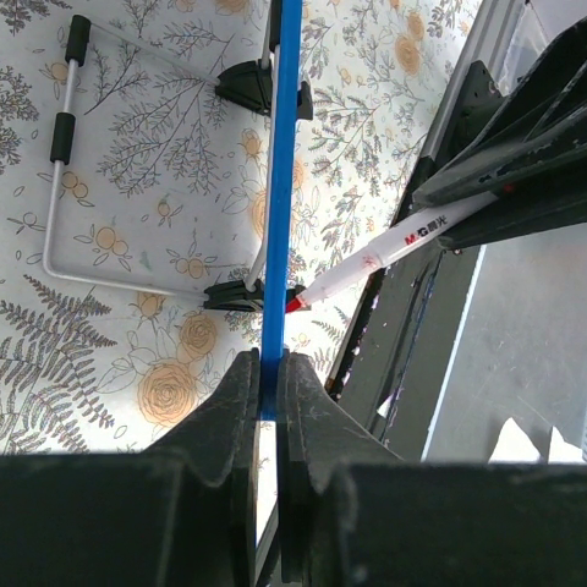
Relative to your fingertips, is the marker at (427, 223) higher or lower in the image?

higher

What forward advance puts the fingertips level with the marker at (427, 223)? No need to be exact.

approximately 4 centimetres

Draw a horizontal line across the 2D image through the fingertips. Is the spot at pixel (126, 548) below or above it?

below

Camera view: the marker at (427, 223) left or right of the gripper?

right

